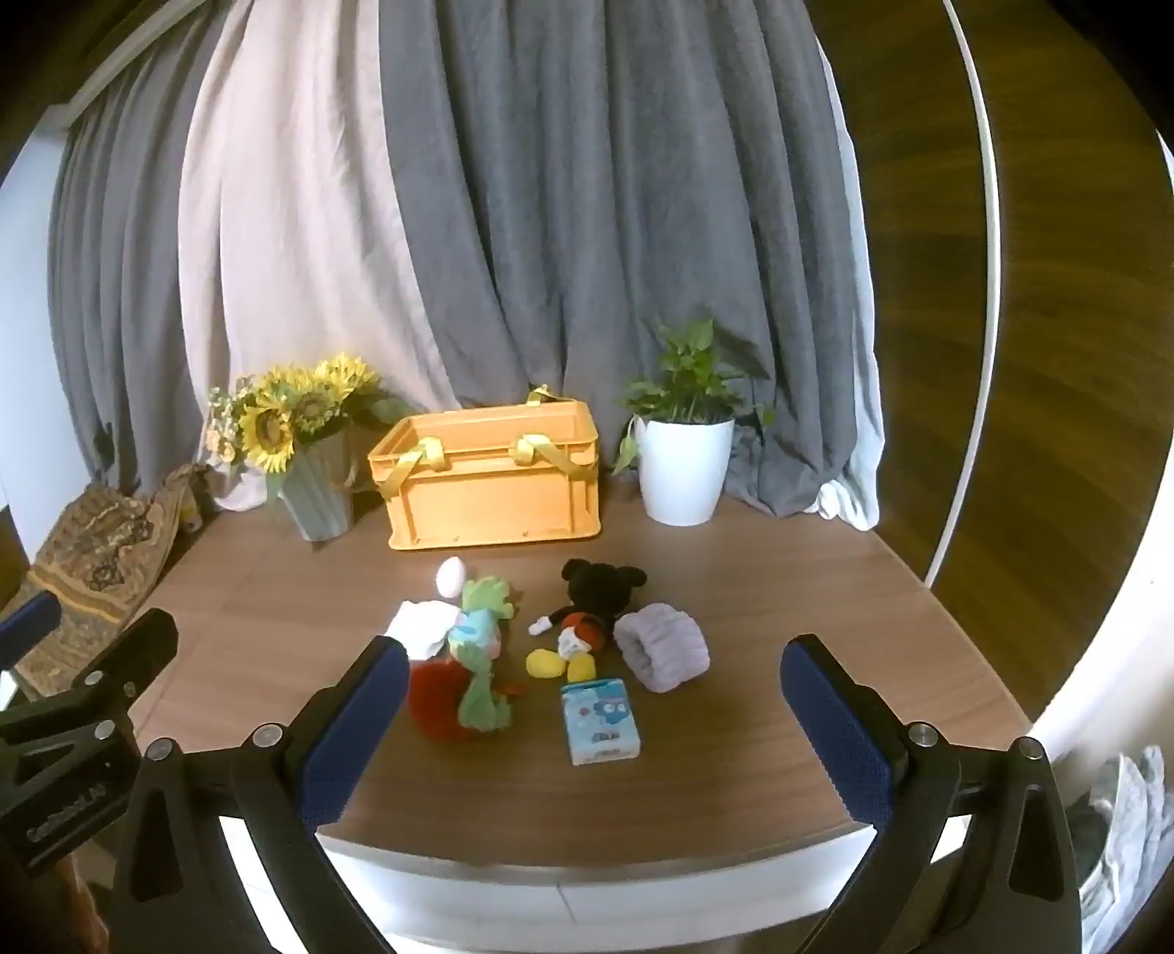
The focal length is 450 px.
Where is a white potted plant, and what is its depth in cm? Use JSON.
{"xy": [679, 439], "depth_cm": 55.1}
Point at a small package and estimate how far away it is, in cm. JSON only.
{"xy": [601, 726], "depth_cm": 31.0}
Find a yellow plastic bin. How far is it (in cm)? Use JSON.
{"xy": [483, 475], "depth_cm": 54.0}
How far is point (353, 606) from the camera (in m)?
0.474
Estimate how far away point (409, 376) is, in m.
0.660
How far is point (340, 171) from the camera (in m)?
0.458
